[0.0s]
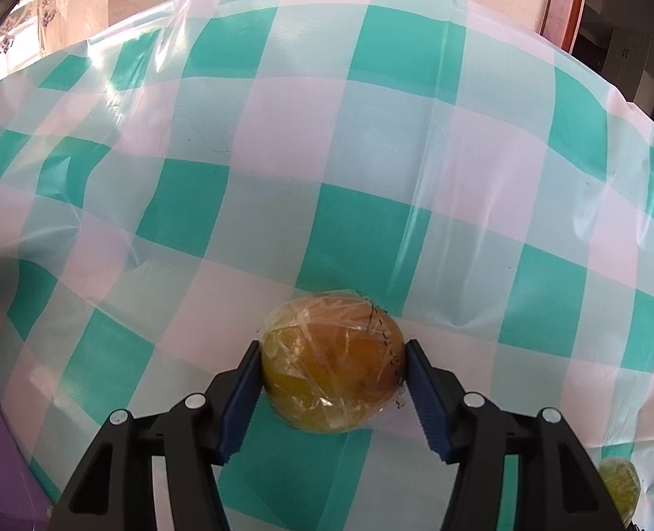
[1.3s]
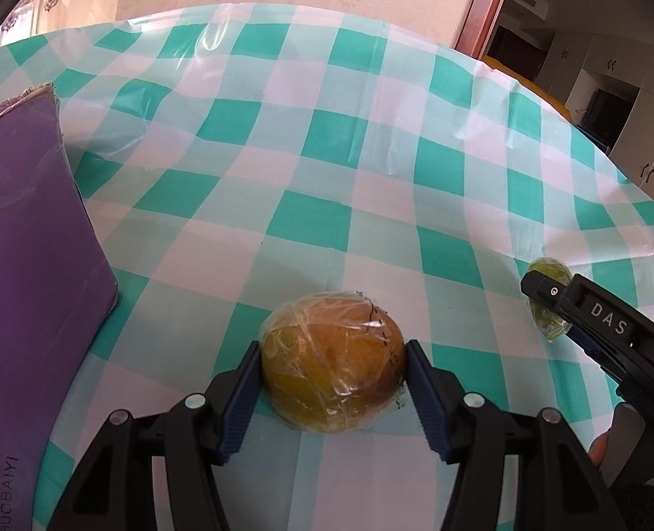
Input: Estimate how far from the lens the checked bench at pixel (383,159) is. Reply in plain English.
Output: The checked bench at pixel (383,159) is at a depth of 265 mm.
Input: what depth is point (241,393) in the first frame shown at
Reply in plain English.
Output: The range from the camera to point (241,393) in the first frame shown is 82 mm.
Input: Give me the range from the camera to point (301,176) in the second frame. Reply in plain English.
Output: Along the camera's viewing axis, point (301,176) in the second frame is 242 mm out.
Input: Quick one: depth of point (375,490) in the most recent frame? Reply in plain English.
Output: The image puts point (375,490) in the most recent frame at a depth of 93 mm.
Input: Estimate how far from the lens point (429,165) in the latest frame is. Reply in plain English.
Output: The distance between the lens and point (429,165) in the latest frame is 266 mm.
